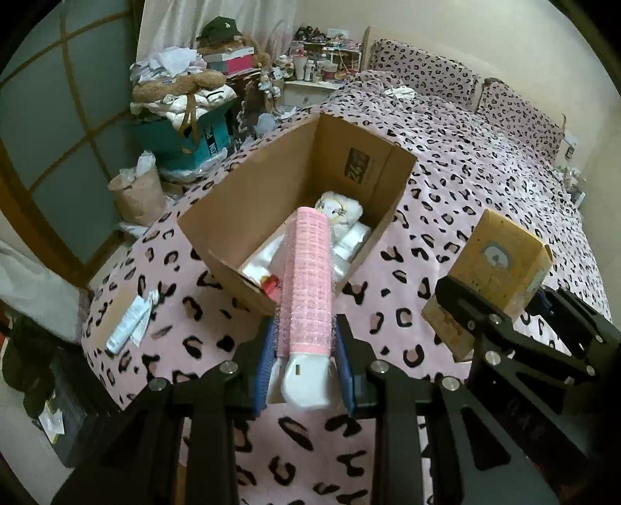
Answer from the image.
Q1. At what distance from the camera does the surface at (190, 74) appear? (Unit: cm) Roughly is fine. Say it as you would aloud.
A1. Sixty-three centimetres

Q2. Ranking the pink hair roller at (308, 284) and the white tube at (130, 324) by distance from the camera, which comes out farther?
A2. The white tube

Q3. From where the camera sits, does the open cardboard box at (248, 202) lie nearer than the white plush toy at (339, 206)? Answer yes or no.
A3. Yes

Q4. I'd like the distance from the camera to the surface at (447, 358). (Unit: cm) Roughly is fine. Say it as you would aloud.
A4. Twenty-seven centimetres

Q5. What's the camera depth reading for the surface at (247, 310)? (Unit: cm) Roughly is fine. Say it as you would aloud.
A5. Thirty-one centimetres

Q6. Tell me how far into the scene the surface at (400, 157) sits, measured from the camera. (Unit: cm) Roughly is fine. Say it as you would aloud.
A6. Twenty-five centimetres

Q7. Of the surface at (257, 373) and the surface at (470, 150), which lies nearer to the camera?
A7. The surface at (257, 373)

